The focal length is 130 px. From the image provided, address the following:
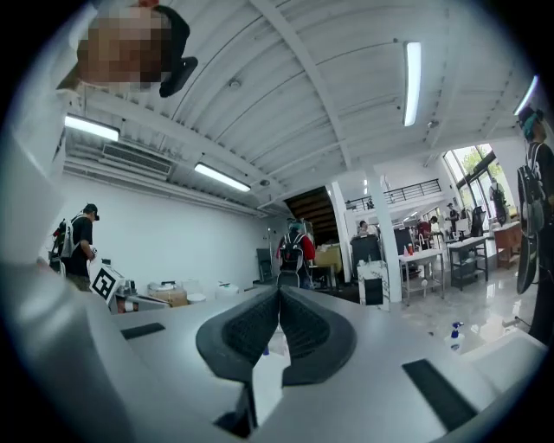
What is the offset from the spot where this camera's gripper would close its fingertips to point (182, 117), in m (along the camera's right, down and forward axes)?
(-1.284, -1.431, 1.109)

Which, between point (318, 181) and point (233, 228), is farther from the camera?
point (233, 228)

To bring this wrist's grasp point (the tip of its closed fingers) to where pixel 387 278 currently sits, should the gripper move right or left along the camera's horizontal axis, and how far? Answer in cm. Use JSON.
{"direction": "right", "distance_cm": 160.3}

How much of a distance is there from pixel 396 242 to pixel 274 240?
3836mm

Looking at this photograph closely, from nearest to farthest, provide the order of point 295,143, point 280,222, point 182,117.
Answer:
point 182,117 → point 295,143 → point 280,222

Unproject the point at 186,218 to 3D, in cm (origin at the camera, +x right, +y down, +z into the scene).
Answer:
(-217.6, -5.7, 268.3)

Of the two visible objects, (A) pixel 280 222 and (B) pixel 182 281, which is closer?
(B) pixel 182 281

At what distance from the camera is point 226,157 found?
202.1 cm

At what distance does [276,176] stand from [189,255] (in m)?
2.725

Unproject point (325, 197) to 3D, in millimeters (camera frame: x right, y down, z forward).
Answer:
(1308, -655, 3537)

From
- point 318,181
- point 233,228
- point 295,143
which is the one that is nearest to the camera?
point 295,143

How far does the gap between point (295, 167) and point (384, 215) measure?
6.646 ft

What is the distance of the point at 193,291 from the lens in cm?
223.8

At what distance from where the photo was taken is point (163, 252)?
2.110 meters

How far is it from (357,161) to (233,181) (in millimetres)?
2604

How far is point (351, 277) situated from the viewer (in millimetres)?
2489

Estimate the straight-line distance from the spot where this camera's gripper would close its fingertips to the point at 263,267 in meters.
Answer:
4.303

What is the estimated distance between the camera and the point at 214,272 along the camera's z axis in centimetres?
293.2

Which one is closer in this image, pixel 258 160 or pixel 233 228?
pixel 258 160

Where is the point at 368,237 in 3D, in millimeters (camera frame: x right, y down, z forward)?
(1829, 343, 2381)

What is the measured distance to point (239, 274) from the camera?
11.517 feet

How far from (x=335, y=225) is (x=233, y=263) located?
11.107ft

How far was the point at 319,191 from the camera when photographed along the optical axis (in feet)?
11.348

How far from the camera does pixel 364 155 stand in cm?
234.0

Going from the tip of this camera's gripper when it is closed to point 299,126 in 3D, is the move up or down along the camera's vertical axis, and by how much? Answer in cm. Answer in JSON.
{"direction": "up", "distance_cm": 147.2}

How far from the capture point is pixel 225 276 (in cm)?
314.8

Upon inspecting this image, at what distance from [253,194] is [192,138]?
6.802 feet
